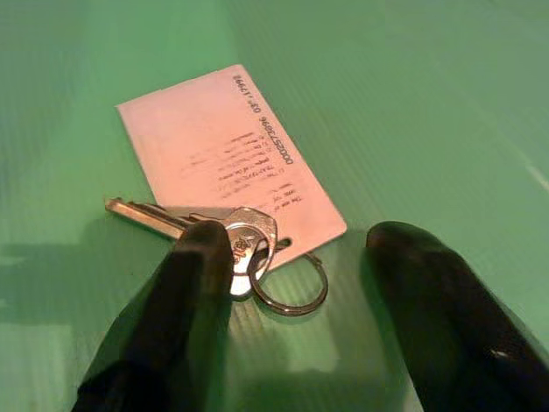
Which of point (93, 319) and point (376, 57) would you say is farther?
point (376, 57)

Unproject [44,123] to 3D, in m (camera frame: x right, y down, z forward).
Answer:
(-0.084, -0.030, 0.130)

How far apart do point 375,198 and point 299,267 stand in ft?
0.117

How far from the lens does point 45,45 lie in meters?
0.146

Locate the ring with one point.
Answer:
(291, 280)

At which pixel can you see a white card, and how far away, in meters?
(221,161), 0.123 meters

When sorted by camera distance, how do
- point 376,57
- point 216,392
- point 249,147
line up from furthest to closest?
point 376,57
point 249,147
point 216,392

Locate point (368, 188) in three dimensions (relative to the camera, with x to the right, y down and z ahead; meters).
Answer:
(0.032, -0.006, 0.122)

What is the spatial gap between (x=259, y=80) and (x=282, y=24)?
3.5cm

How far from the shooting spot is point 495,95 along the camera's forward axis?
0.143 m

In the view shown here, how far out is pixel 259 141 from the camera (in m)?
0.127

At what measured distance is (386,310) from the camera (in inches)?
4.11

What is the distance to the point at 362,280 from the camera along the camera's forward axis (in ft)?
0.353

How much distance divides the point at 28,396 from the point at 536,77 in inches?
8.22

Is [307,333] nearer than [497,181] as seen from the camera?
Yes

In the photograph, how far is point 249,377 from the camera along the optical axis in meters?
0.096

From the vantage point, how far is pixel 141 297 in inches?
2.81

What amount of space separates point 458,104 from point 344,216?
0.230 feet

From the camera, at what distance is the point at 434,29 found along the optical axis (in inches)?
6.24
